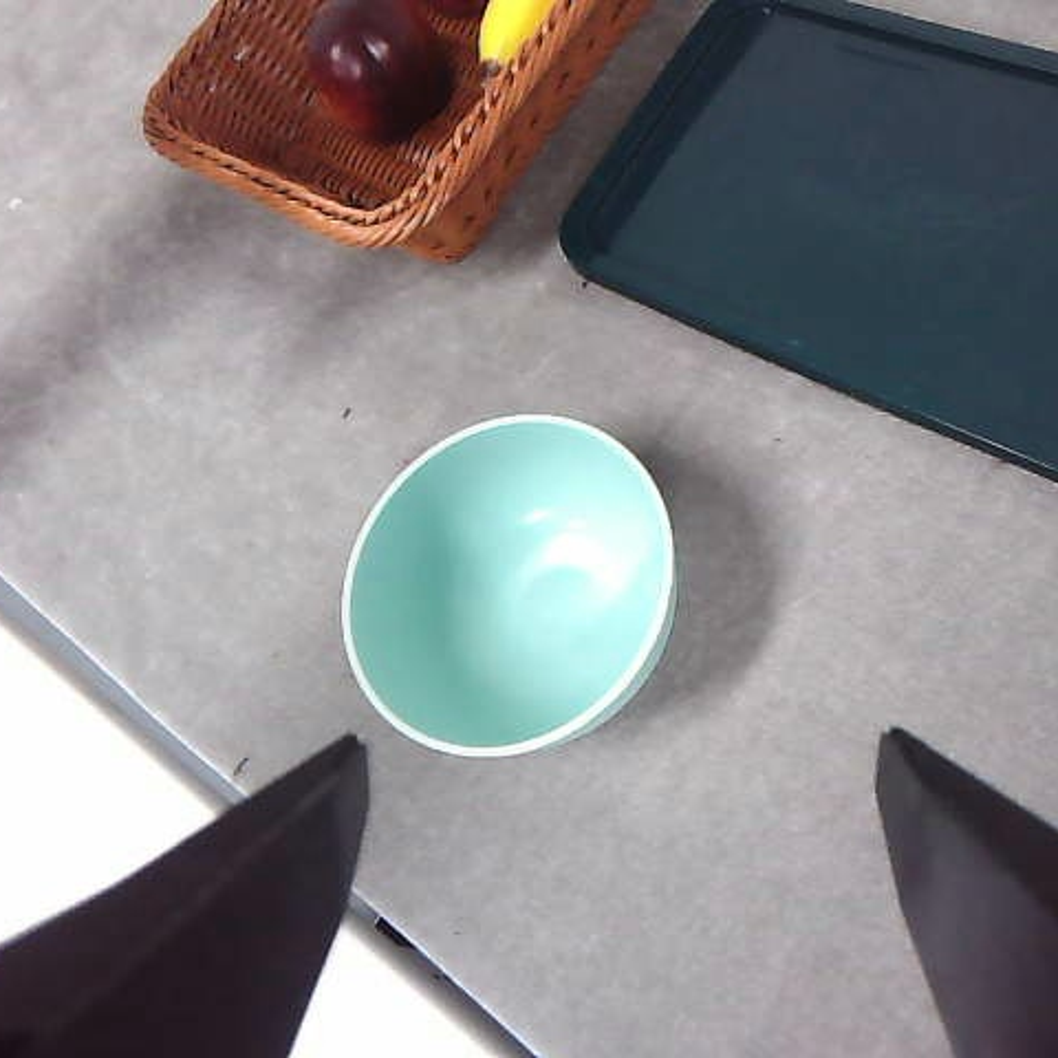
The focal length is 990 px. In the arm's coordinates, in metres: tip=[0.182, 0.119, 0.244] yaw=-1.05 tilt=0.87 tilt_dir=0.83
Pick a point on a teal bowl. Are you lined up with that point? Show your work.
Teal bowl: pixel (512, 583)
Going straight down, the gripper lands at: (858, 914)
Error right in the picture ~ -0.120 m
Error up in the picture ~ 0.121 m
Picture right, in the arm's axes = (cos(yaw), sin(yaw)) = (cos(-1.05), sin(-1.05)) = (0.498, -0.867)
Picture up, in the arm's axes = (-sin(yaw), cos(yaw)) = (0.867, 0.498)
Move = error right * picture right + error up * picture up = -0.120 * (0.498, -0.867) + 0.121 * (0.867, 0.498) = (0.045, 0.164) m
New position = tip + move = (0.182, 0.119) + (0.045, 0.164) = (0.227, 0.283) m
Distance to move = sqrt(0.045**2 + 0.164**2) = 0.170 m
Lined up (within 0.02 m)? 0.170 >= 0.02, so no
